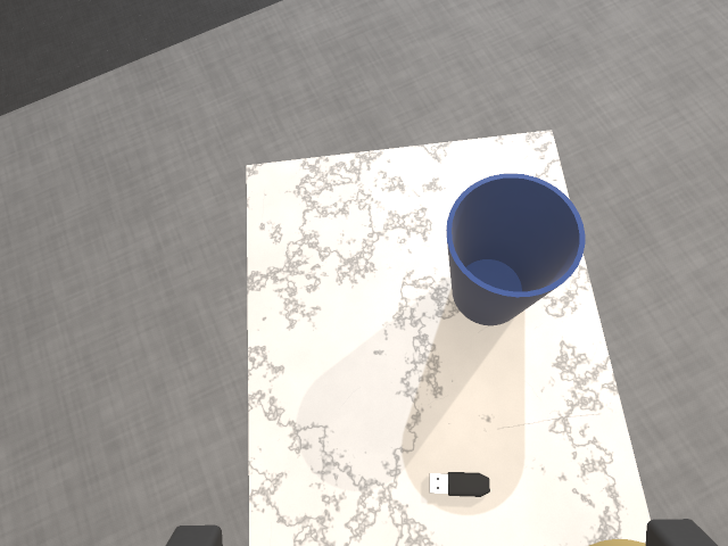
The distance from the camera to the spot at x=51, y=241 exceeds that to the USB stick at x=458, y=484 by 95mm.
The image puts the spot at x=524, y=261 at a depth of 371mm.
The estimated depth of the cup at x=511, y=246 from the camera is 371mm.
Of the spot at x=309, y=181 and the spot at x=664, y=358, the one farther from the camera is the spot at x=309, y=181.
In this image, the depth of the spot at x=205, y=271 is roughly 415mm.
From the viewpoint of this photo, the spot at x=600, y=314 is 380mm away.
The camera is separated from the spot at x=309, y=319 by 394mm.
